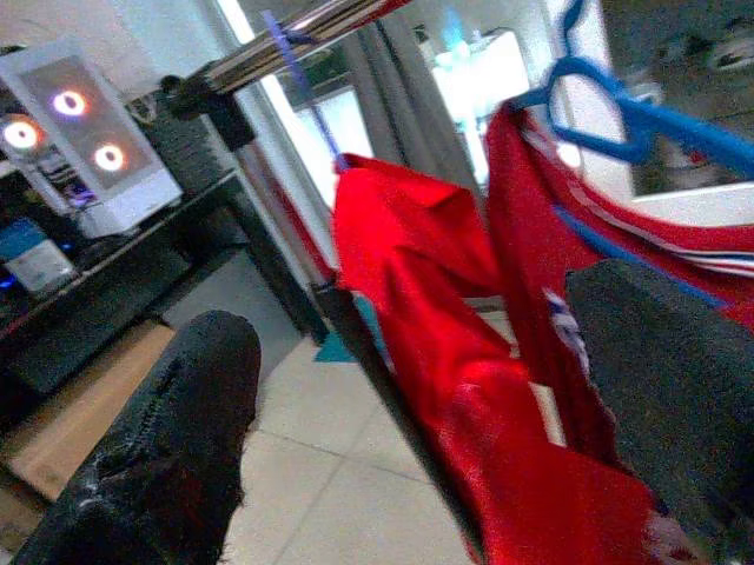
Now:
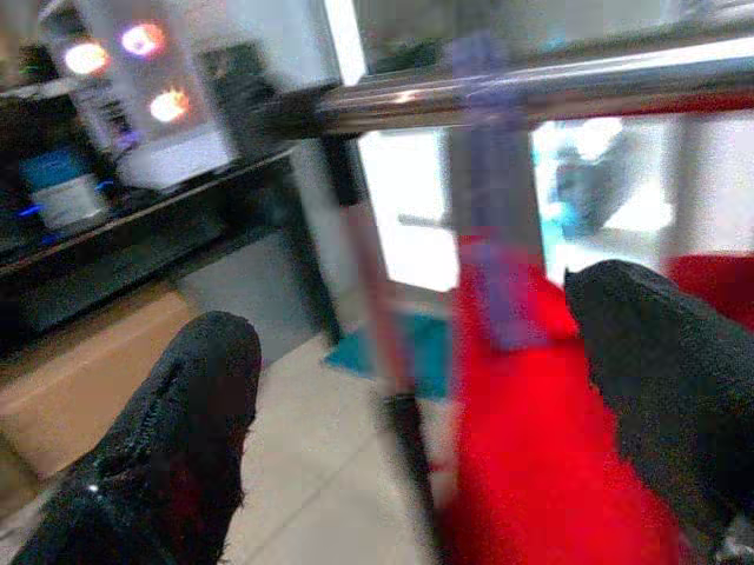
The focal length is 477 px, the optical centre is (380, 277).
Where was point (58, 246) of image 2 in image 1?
[42, 303]
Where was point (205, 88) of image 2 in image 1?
[142, 131]
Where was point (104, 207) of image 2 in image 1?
[76, 261]
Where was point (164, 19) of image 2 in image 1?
[88, 79]
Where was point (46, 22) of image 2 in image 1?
out of view
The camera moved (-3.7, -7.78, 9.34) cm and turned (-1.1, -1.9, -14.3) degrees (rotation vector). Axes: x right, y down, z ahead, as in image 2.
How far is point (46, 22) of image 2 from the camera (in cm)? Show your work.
In image 1: out of view, so can't triangulate
Estimated depth: about 109.9 cm
